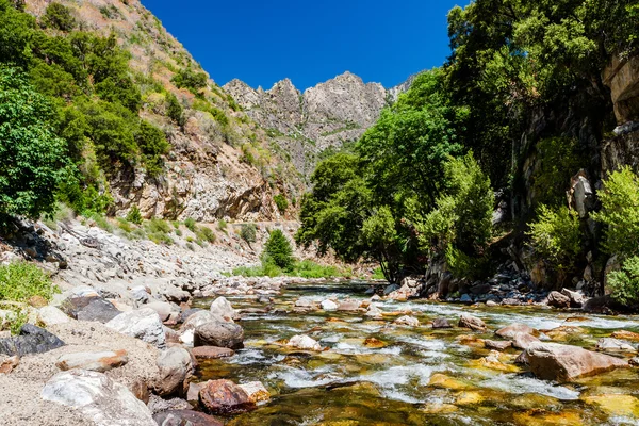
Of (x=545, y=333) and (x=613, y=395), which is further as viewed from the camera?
(x=545, y=333)

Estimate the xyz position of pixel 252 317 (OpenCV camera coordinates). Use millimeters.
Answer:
(-2137, 3367, 12164)

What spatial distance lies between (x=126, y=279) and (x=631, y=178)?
1776 cm

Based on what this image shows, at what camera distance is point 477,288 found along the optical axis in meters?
17.3

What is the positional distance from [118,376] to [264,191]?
49.9 meters

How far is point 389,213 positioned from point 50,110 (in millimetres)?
17381

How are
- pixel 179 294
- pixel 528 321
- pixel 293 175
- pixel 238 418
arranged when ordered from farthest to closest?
pixel 293 175, pixel 179 294, pixel 528 321, pixel 238 418

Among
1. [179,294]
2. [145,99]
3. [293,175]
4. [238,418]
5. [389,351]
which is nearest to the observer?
[238,418]

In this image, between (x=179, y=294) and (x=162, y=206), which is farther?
(x=162, y=206)

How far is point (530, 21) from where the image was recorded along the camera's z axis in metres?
16.2

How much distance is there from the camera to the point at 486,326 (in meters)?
9.90

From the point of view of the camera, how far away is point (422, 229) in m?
18.7

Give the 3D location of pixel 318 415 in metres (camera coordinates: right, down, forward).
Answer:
(-0.01, 2.38, 4.44)

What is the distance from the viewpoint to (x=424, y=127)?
20.9m

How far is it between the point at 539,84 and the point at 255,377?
19.7 m

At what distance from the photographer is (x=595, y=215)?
480 inches

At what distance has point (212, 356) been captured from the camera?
6.88 metres

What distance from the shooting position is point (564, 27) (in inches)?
588

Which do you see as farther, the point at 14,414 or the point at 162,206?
the point at 162,206

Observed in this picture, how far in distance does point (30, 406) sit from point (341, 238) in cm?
2411

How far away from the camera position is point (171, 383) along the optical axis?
184 inches

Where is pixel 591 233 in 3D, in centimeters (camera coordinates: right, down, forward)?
(991, 76, 1380)

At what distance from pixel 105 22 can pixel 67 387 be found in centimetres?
6352
